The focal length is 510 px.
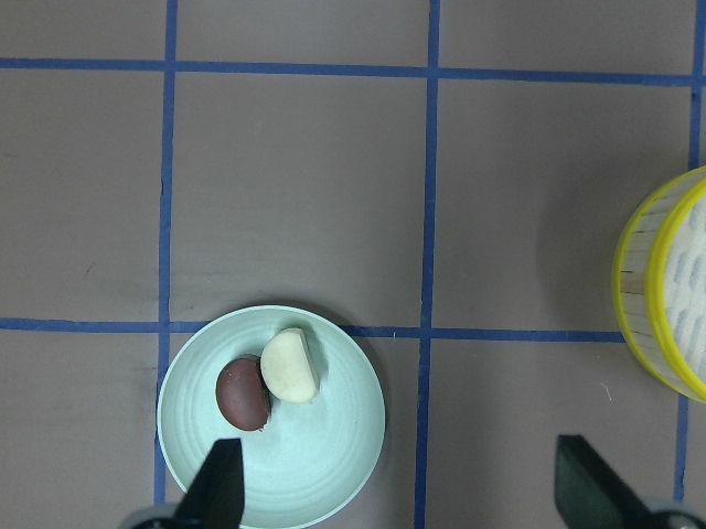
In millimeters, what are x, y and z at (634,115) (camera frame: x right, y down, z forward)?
(256, -138, 471)

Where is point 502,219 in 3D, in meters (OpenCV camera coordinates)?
(0.134, -0.041, 0.472)

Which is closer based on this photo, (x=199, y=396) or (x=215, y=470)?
(x=215, y=470)

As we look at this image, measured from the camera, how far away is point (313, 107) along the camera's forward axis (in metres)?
0.471

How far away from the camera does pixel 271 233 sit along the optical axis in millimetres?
472

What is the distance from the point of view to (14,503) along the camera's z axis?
47.3 centimetres

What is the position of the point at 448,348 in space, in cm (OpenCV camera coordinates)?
(8.4, 7.9, 47.3)

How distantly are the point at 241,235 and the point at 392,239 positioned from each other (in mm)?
140

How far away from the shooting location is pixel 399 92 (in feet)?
1.546

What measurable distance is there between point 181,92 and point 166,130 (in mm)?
38

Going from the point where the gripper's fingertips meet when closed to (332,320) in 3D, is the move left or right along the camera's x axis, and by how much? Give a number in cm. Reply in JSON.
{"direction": "left", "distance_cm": 3.5}

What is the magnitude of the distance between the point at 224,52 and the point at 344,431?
36.8 cm

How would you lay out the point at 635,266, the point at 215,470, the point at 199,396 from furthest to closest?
the point at 199,396 > the point at 635,266 > the point at 215,470

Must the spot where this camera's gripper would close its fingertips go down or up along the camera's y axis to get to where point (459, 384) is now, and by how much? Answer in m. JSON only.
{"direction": "down", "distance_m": 0.054}

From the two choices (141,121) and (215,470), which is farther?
(141,121)

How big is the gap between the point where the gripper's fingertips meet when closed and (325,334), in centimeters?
30.0

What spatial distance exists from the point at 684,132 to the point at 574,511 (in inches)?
18.01

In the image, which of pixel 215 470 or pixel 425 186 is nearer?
pixel 215 470

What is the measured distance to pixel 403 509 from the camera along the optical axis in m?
0.475

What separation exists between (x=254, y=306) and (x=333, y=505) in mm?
191

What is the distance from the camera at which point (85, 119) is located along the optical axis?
0.471 metres

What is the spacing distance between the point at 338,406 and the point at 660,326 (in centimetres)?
28.1

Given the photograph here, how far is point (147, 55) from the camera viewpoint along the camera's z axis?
1.545ft

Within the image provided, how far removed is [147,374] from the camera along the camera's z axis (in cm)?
47.3

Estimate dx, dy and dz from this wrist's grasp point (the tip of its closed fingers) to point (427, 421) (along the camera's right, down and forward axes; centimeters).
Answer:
(5.3, 8.9, 31.4)

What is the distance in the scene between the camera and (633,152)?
1.548ft

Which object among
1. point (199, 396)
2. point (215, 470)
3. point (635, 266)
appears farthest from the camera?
point (199, 396)
